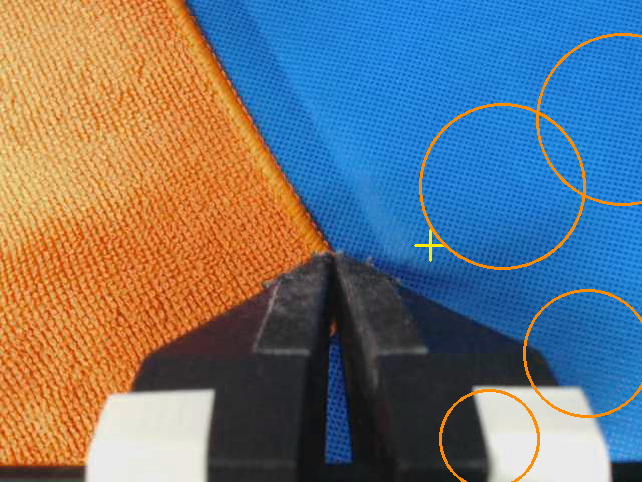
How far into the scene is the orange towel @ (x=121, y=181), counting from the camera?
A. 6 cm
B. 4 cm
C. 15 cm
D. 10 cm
C
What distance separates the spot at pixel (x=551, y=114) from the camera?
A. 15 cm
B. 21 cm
A
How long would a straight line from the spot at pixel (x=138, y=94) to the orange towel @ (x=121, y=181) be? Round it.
2 cm.
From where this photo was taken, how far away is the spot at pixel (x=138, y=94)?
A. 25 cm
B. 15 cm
B
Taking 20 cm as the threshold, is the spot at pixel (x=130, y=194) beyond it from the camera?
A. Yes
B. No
B
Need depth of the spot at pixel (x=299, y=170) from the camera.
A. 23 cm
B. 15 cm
B
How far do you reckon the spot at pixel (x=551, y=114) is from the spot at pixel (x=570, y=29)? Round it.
2 cm.
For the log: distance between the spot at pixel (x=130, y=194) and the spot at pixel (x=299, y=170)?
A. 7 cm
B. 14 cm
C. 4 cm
C
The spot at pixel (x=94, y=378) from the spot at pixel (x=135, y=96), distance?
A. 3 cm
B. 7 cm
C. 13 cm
B
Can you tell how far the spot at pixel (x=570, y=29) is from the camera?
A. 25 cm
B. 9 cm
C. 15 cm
C
